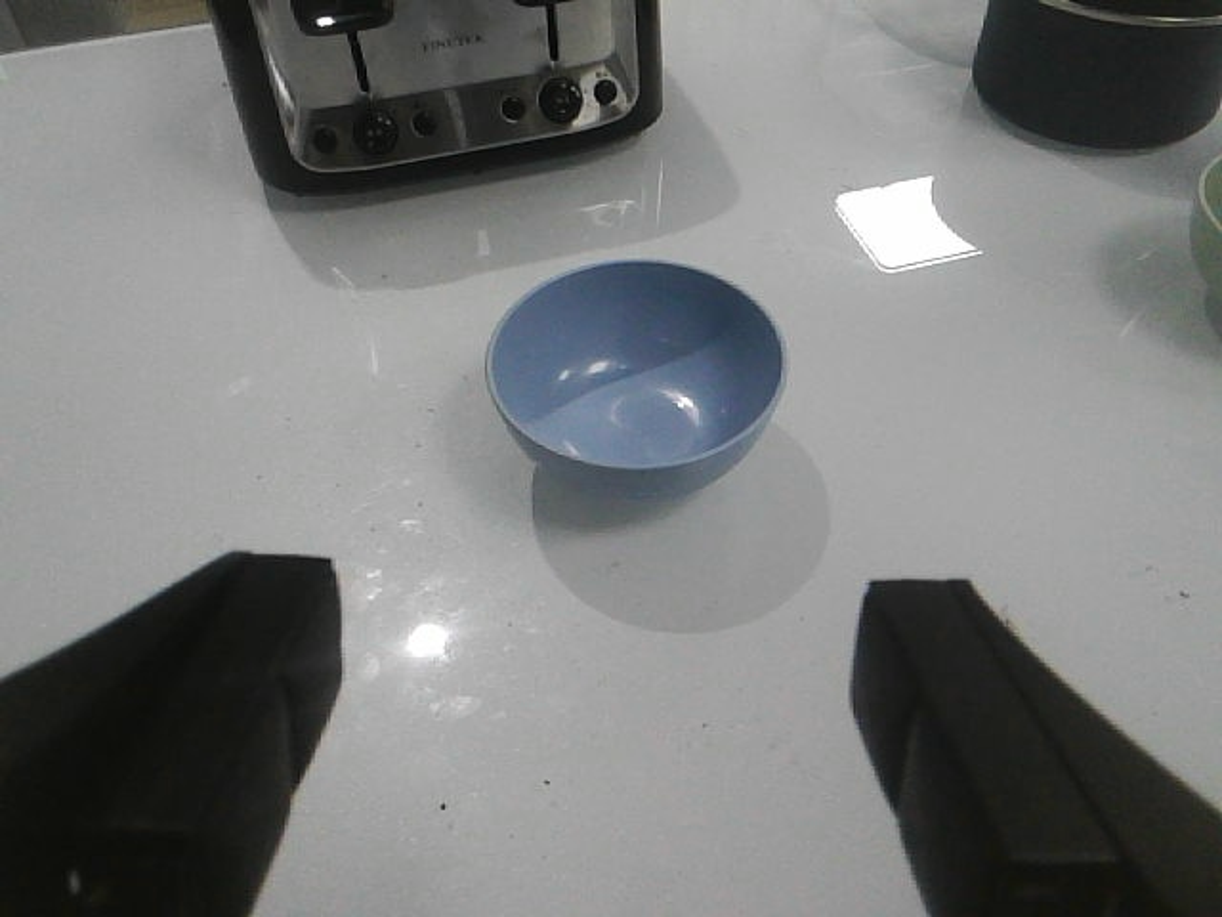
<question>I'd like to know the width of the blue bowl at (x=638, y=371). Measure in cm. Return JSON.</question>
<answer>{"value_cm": 13.1}</answer>
